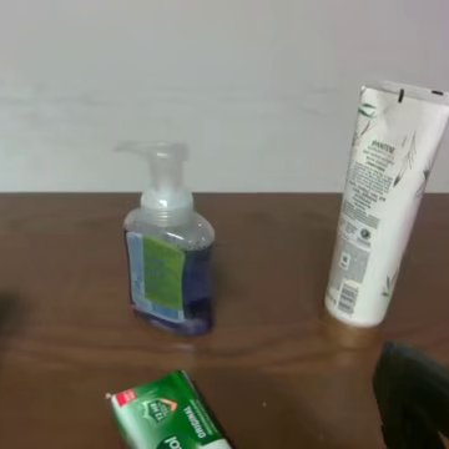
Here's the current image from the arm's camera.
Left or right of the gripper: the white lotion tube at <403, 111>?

Right.

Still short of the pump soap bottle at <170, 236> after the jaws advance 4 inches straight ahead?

Yes.

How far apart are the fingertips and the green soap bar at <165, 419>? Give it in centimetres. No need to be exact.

18 centimetres.

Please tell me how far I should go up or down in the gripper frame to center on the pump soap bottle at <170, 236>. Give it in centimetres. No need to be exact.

Down: 7 centimetres.

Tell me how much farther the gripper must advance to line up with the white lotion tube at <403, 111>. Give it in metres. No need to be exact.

0.19 metres.

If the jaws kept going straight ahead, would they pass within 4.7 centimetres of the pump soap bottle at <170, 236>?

No.

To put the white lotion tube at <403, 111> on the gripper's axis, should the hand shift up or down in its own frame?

Up.

